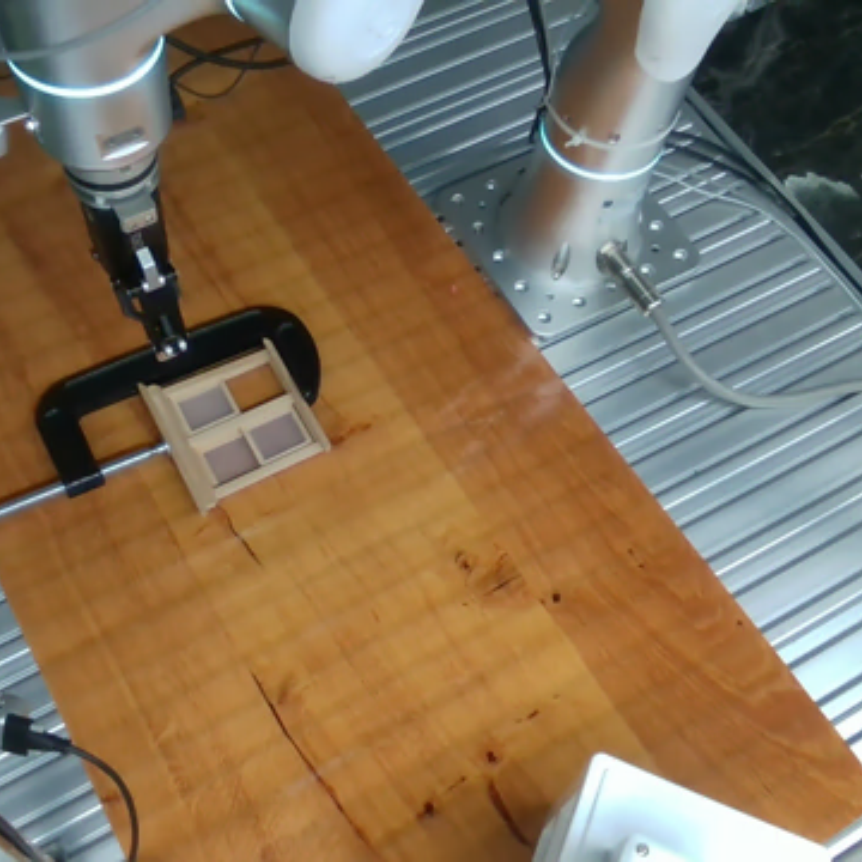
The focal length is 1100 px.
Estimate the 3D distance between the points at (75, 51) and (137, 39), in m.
0.041
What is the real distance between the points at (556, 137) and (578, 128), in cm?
3.6
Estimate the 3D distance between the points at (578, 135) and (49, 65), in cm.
56.6
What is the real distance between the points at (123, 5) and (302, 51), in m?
0.108
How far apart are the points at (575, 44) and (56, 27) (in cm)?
54.9
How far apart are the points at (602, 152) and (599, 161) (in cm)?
1.3
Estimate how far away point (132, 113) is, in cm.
71.3
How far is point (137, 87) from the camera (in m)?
0.700
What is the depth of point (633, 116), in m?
1.009
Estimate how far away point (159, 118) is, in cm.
74.0
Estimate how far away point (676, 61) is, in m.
0.954
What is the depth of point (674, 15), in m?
0.889
